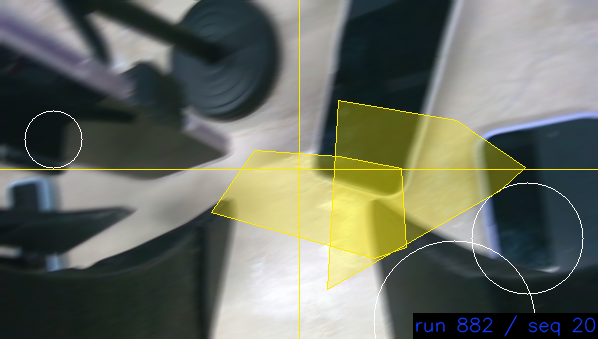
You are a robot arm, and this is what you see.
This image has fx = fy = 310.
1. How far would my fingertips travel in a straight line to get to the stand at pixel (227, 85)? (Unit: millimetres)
about 160 mm
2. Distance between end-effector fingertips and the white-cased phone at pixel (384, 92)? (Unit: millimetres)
about 121 mm
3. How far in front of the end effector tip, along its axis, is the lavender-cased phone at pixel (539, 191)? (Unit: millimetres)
about 30 mm
